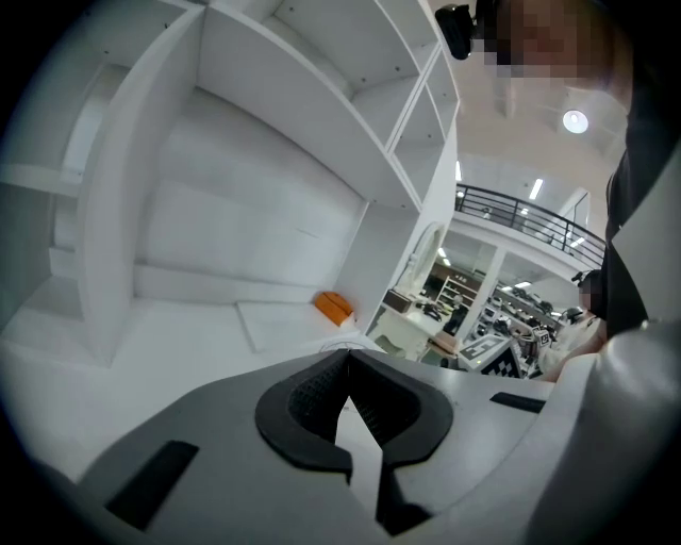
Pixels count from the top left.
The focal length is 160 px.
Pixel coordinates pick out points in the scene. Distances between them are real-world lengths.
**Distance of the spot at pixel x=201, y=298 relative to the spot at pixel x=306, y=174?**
~47.0 cm

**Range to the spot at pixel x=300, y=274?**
~58.0 cm

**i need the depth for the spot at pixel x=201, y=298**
~35.0 cm

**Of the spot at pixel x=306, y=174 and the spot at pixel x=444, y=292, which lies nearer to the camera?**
The spot at pixel x=306, y=174

